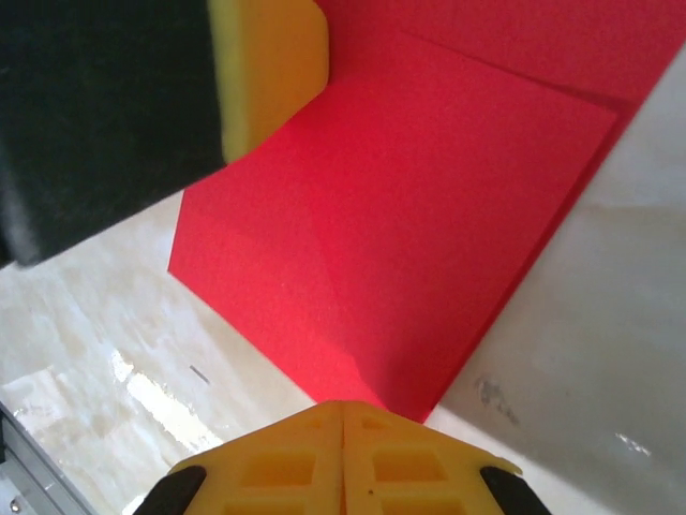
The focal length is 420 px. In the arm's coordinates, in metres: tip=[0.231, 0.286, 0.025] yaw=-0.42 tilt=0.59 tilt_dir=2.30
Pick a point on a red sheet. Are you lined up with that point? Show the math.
Red sheet: at (362, 247)
Where the gripper would land: (379, 388)
Offset right in the image: about -0.004 m
Offset up in the image: about 0.036 m
Image right, in the arm's axes = (cos(yaw), sin(yaw)) = (cos(-0.42), sin(-0.42)) = (0.913, -0.408)
Image up, in the arm's axes = (-sin(yaw), cos(yaw)) = (0.408, 0.913)
Move = offset right * image right + offset up * image up = -0.004 * (0.913, -0.408) + 0.036 * (0.408, 0.913) = (0.011, 0.035) m
New position = tip + move = (0.231, 0.286) + (0.011, 0.035) = (0.242, 0.321) m
Length of the move = sqrt(0.011^2 + 0.035^2) = 0.037 m
Lined up (within 0.02 m)? 0.037 >= 0.02, so no
